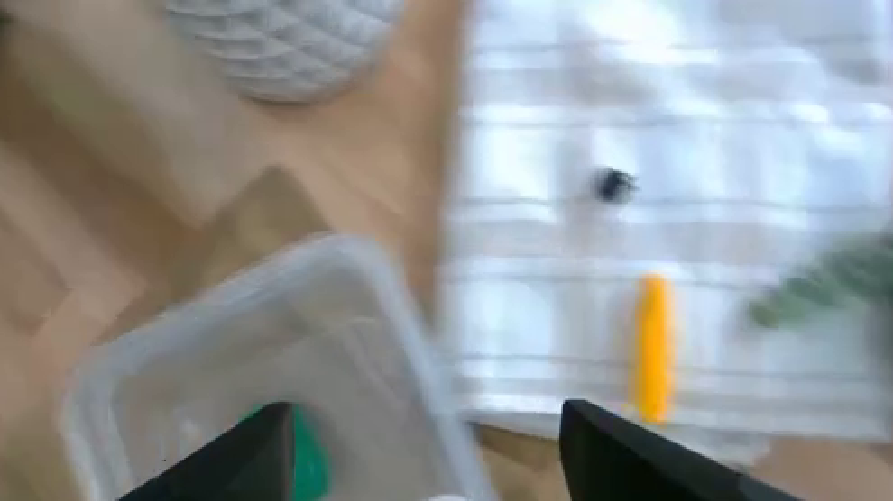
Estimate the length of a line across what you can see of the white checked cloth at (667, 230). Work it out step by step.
Real size ~ 19.0 cm
Edge pixels: (446, 230), (868, 230)
Apparent size = 868 - 446 = 422 px
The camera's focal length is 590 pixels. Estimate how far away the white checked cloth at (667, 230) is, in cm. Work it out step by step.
Distance from the camera = focal length * real size / apparent size = 590 * 19.0 / 422 = 26.6 cm
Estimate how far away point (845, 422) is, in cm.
25.2
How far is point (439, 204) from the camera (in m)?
0.31
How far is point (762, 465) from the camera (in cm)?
27.9
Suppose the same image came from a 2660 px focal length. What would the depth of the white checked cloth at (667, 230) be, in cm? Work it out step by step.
Distance from the camera = focal length * real size / apparent size = 2660 * 19.0 / 422 = 119.8 cm
